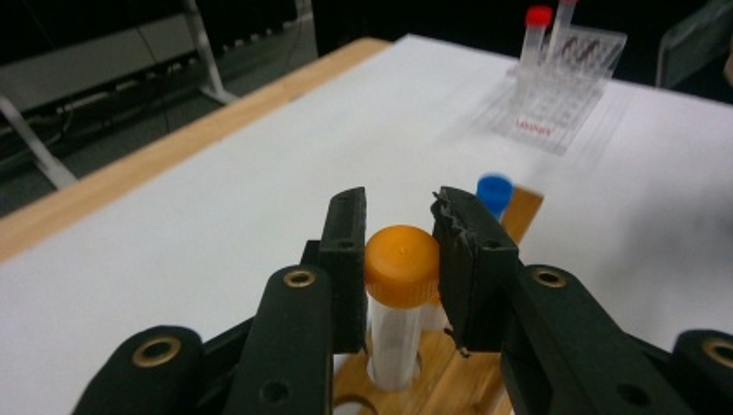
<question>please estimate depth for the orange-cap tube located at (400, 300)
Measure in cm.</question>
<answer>8.7 centimeters</answer>
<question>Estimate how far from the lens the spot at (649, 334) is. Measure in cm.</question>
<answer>24.6 centimeters</answer>
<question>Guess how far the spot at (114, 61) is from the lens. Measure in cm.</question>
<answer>146.8 centimeters</answer>
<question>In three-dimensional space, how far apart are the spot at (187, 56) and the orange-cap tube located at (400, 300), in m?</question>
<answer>2.400 meters</answer>
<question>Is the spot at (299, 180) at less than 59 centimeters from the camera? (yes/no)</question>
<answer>Yes</answer>
